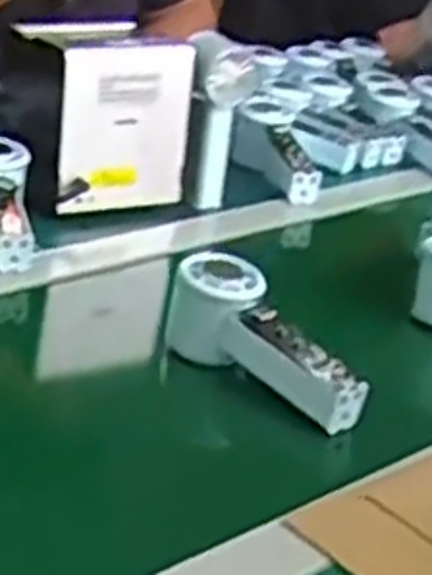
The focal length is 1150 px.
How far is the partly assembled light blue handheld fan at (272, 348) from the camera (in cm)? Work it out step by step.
Endpoints: (172, 285), (370, 390)
Actual size ≈ 14.7 cm
Size in the image = √((370 - 172)² + (390 - 285)²) = 224 px
Distance = focal length · actual size / size in the image = 1150 · 14.7 / 224 = 75.5 cm
